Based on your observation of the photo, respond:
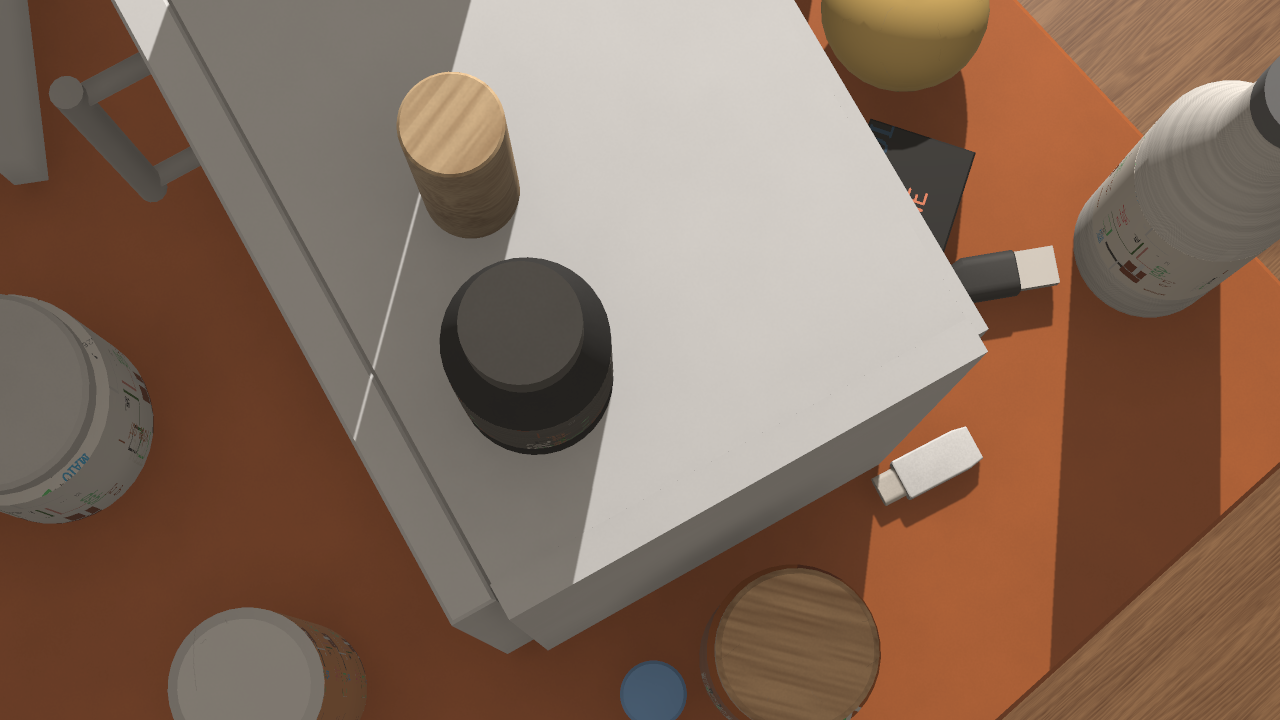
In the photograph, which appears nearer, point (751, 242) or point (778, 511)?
point (751, 242)

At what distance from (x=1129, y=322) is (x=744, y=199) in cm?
33.2

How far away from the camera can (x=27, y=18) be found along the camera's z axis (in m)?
0.938

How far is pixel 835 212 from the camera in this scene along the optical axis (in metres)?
0.642

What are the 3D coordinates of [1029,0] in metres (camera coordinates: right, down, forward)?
(0.280, -0.258, 1.646)

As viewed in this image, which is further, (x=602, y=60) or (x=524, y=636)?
(x=524, y=636)

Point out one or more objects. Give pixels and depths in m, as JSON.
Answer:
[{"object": "cylinder", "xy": [460, 153], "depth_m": 0.568}]

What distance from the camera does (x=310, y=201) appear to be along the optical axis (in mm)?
642

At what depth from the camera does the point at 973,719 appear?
35.52 inches

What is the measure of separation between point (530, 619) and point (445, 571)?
0.051 metres

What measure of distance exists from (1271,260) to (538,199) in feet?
3.555

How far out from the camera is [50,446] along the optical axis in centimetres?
81.3

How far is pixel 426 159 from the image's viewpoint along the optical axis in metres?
0.568

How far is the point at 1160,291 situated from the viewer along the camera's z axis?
0.875 m

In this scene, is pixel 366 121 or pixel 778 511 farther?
pixel 778 511

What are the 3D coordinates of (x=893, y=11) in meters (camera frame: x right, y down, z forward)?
(0.097, -0.134, 0.881)

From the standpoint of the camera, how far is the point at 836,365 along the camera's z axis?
0.635 metres

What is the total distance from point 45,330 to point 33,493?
6.0 cm
